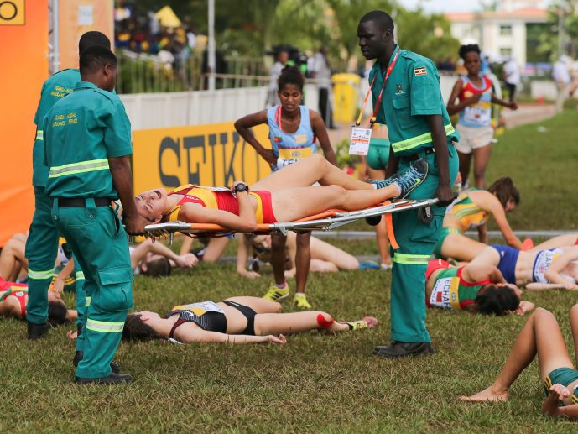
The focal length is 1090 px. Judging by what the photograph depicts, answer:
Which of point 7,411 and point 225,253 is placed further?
point 225,253

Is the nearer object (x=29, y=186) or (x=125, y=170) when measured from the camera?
(x=125, y=170)

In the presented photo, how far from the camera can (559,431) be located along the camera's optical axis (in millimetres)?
5543

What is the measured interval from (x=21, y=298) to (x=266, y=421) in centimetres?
346

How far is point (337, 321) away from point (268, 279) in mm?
2167

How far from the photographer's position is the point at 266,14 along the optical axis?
3519 cm

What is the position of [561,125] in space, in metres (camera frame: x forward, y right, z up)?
(34.75, 8.72, 2.93)

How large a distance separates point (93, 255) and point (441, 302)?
3.60 meters

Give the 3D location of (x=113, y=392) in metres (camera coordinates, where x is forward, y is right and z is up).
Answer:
(6.37, -1.02, -1.02)

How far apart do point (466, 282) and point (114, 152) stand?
371 cm

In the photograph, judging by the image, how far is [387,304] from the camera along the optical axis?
367 inches

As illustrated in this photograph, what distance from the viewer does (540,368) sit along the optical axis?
6.00 metres

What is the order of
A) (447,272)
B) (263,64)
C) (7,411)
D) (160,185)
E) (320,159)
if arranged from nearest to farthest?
(7,411), (320,159), (447,272), (160,185), (263,64)

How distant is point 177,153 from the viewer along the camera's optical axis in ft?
44.4

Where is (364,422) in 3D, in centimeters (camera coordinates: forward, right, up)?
(577, 40, -109)

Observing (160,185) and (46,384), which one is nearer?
(46,384)

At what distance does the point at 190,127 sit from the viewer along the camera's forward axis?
547 inches

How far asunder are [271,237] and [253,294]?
0.54m

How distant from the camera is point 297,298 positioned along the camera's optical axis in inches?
363

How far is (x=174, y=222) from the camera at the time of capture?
636 cm

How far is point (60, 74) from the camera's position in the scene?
8079mm

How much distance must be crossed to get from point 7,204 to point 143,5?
3125cm

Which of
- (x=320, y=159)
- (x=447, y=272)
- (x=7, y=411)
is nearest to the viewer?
(x=7, y=411)
